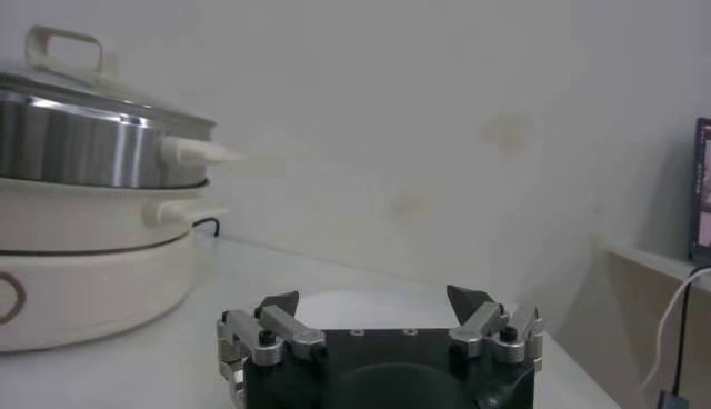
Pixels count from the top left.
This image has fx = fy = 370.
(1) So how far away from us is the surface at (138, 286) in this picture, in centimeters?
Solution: 35.5 centimeters
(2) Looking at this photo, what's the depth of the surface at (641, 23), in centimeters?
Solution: 66.4 centimeters
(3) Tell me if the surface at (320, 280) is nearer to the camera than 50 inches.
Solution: yes
